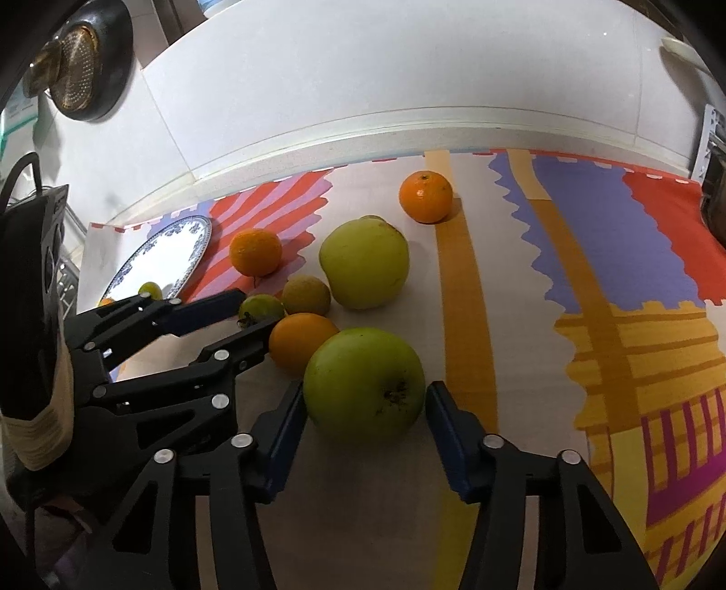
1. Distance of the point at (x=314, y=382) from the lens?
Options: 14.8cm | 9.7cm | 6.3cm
9.7cm
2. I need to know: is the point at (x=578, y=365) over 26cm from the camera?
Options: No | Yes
No
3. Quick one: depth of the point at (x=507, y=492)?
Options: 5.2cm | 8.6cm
5.2cm
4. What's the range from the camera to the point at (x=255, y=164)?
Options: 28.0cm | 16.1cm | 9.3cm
28.0cm
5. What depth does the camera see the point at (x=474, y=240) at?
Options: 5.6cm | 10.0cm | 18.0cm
18.0cm
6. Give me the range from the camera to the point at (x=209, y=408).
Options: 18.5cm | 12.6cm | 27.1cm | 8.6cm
8.6cm
